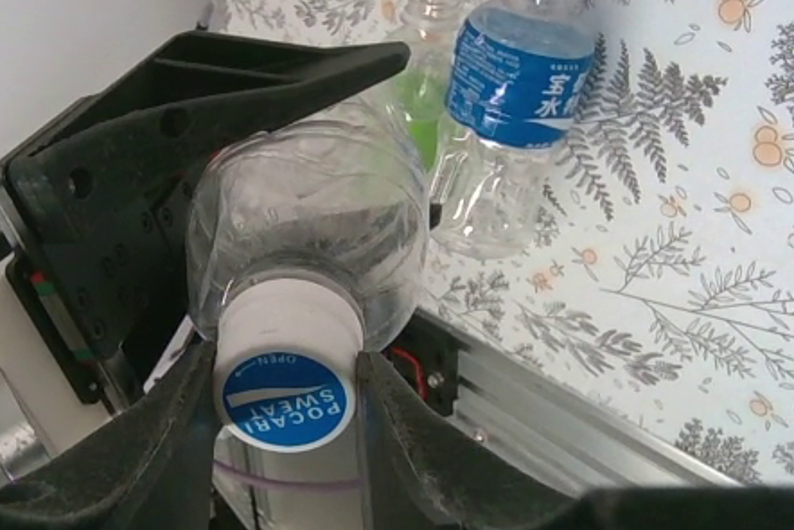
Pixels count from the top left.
Question: Please report the distance between the fingertips and the bottle cap near (290,335). In centimetres, please. Return JSON.
Answer: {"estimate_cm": 1.7}

Question: Are the gripper fingertips closer than 50 centimeters to the blue-labelled bottle near (521,60)? Return JSON.
Answer: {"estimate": true}

